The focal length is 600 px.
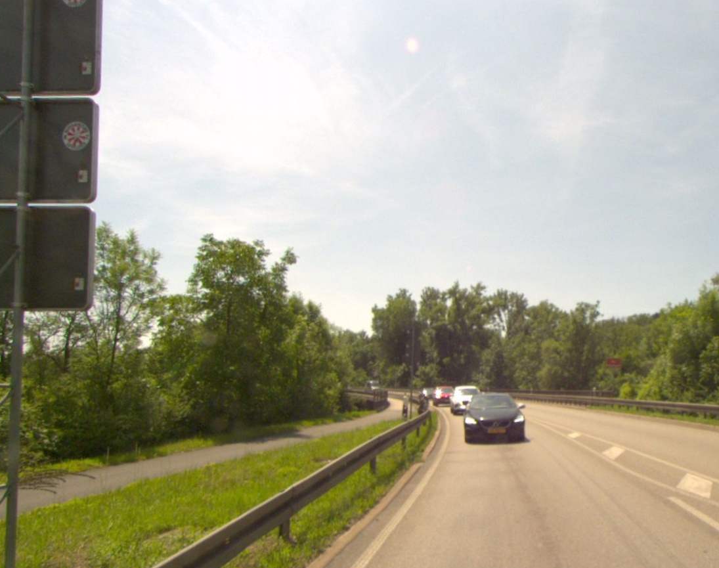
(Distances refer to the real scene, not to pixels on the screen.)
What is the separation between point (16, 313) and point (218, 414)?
17448mm

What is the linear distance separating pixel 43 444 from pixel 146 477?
3253 millimetres

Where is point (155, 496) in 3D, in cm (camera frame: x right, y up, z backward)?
(-323, -354, -1041)

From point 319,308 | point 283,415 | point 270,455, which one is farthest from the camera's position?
point 319,308

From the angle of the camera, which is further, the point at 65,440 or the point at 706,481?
the point at 65,440

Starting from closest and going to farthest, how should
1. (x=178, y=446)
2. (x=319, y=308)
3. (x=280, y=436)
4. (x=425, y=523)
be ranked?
(x=425, y=523)
(x=178, y=446)
(x=280, y=436)
(x=319, y=308)

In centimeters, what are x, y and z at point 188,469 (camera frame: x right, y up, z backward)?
(-374, -429, -1443)

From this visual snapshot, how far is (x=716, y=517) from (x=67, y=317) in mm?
6970

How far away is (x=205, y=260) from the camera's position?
74.0 ft

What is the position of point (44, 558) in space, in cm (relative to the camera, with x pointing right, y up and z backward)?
(-298, -271, -634)

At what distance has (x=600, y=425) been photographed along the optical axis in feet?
69.8

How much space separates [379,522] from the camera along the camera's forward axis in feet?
24.1

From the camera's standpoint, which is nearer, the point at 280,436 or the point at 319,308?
the point at 280,436

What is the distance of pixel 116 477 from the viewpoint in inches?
540

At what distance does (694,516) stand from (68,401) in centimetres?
1569

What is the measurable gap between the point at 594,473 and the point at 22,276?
9035mm

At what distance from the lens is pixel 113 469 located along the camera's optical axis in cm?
1469

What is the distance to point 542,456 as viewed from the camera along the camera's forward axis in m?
13.1

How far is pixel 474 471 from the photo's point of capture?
37.6 ft

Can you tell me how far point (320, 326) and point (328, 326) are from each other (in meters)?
0.49

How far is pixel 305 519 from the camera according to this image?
20.5ft

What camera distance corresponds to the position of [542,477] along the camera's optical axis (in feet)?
33.2
